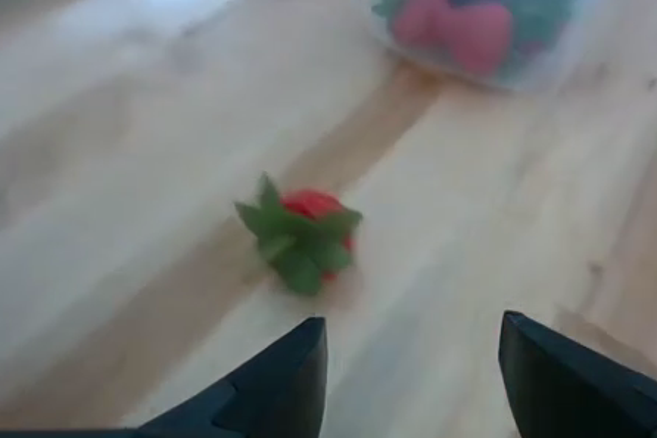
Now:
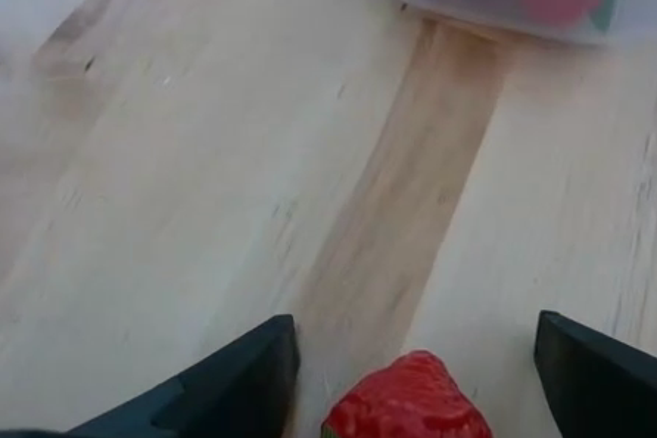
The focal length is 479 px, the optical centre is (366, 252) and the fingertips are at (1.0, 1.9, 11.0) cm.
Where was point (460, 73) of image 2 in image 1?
[412, 92]
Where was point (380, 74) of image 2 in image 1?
[362, 86]
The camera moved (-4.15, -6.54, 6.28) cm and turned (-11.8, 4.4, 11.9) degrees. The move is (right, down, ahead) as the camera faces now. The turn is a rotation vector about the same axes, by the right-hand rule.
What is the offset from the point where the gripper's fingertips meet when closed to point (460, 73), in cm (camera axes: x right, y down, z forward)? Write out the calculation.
Same point in image 1: (412, 92)
Lens distortion: small
Corrected for the turn = (412, 92) rotated by (11.8, -4.4, -11.9) degrees = (330, -29)
Disparity in x = 330 - 460 = -130 px
Pixels from centre = 330 - 366 = -36 px
Depth = (focal length × move right - pixels from centre × move ahead) / disparity = (479 × (-4.15) - (-36) × 6.28) / (-130) = (-1987.85 - (-226.08)) / (-130) = -1761.77 / (-130) = 13.6 cm
Right of the camera = (x - centre x) × depth / focal length = (460 - 366) × 13.6 / 479 = 2.7 cm
Down from the camera = (y - centre y) × depth / focal length = (73 - 252) × 13.6 / 479 = -5.1 cm
Offset = (right, down, depth) - fingertips = (2.7, -5.1, 13.6) - (1.0, 1.9, 11.0) = (1.7, -7.0, 2.6) cm
Would closing now pinch that exact spot? no
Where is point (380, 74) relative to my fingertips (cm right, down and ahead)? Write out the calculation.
Same point in image 1: (362, 86)
Lens distortion: small
Corrected for the turn = (362, 86) rotated by (11.8, -4.4, -11.9) degrees = (274, -27)
Disparity in x = 274 - 380 = -106 px
Pixels from centre = 274 - 366 = -92 px
Depth = (focal length × move right - pixels from centre × move ahead) / disparity = (479 × (-4.15) - (-92) × 6.28) / (-106) = (-1987.85 - (-577.76)) / (-106) = -1410.09 / (-106) = 13.3 cm
Right of the camera = (x - centre x) × depth / focal length = (380 - 366) × 13.3 / 479 = 0.4 cm
Down from the camera = (y - centre y) × depth / focal length = (74 - 252) × 13.3 / 479 = -4.9 cm
Offset = (right, down, depth) - fingertips = (0.4, -4.9, 13.3) - (1.0, 1.9, 11.0) = (-0.6, -6.8, 2.3) cm
Would closing now pinch that exact spot? no
